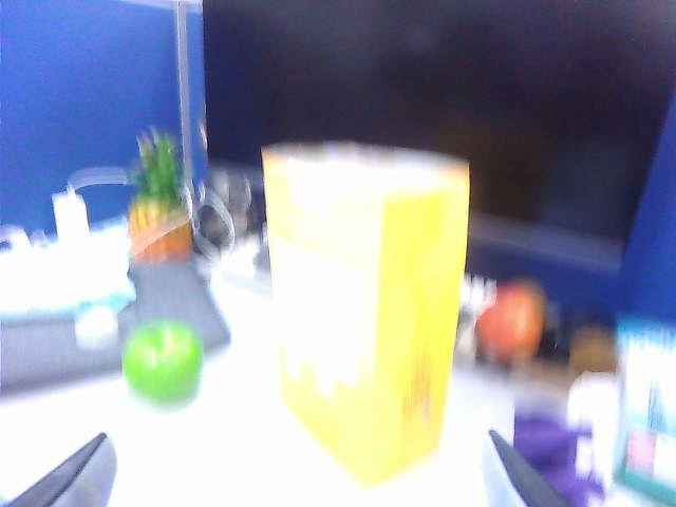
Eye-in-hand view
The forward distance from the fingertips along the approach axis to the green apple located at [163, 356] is 0.29 meters.
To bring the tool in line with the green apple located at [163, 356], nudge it left.
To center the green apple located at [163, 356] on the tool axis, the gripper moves 0.18 meters to the left and 0.26 meters down.
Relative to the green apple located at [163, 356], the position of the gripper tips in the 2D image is lower.
